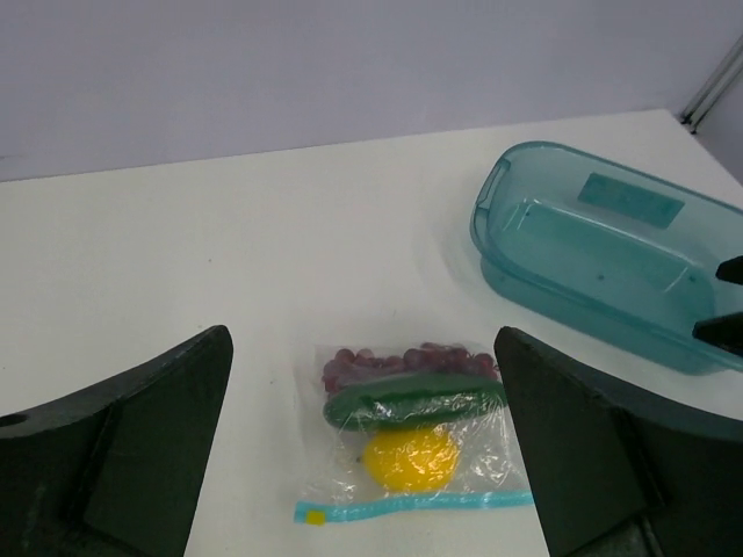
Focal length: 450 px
- How far ahead of the fingertips, along the approach axis, is the zipper at [417, 504]? Round it. Tell me briefly.
- 1 inch more.
- What's the distance from the claw tips to the food at [412, 403]? Round it. Tell me briefly.
- 10 inches from the fingertips.
- Looking at the gripper, is the zipper at [417, 504] off to its left or its right? Tell me briefly.
- It's right for the zipper at [417, 504].
